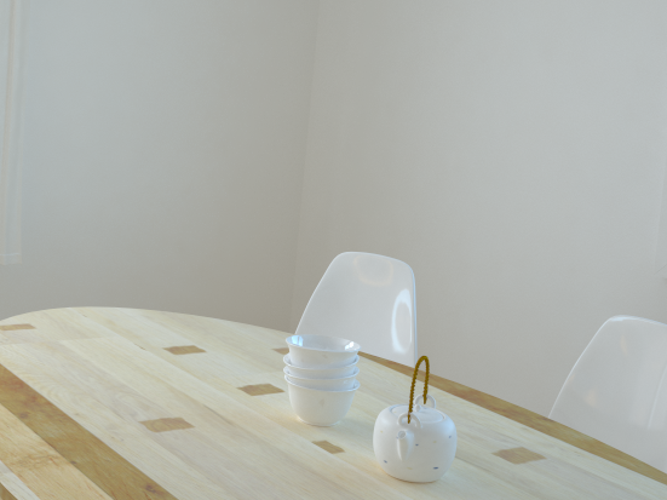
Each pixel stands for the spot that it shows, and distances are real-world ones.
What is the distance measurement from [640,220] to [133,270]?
2026 millimetres

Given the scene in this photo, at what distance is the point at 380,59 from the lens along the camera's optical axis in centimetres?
441

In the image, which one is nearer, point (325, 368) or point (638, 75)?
point (325, 368)

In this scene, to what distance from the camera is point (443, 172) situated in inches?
163

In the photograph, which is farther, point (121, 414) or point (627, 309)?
point (627, 309)

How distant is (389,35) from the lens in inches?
172

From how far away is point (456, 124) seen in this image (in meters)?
4.08

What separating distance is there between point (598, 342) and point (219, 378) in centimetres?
97

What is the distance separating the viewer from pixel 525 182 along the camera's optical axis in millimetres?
3826

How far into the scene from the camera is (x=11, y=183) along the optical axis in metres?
3.92

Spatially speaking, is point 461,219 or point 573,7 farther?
point 461,219

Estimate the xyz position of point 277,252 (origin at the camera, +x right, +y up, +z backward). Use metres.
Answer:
(-0.25, -0.01, -4.84)

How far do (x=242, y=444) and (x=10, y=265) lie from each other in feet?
7.64

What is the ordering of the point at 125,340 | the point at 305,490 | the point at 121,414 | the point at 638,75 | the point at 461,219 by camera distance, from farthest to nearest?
the point at 461,219
the point at 638,75
the point at 125,340
the point at 121,414
the point at 305,490

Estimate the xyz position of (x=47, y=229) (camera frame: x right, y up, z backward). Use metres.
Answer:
(-1.11, 0.08, -4.13)

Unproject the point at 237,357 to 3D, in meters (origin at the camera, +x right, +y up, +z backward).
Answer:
(-0.23, -0.26, -2.60)

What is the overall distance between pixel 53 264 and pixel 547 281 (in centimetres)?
187

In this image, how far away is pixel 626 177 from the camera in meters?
3.50

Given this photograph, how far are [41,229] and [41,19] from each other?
31.9 inches

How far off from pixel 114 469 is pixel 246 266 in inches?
115

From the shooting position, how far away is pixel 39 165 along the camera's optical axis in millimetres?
4056

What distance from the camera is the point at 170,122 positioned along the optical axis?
14.3ft

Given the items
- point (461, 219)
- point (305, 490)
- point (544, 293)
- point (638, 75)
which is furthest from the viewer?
point (461, 219)
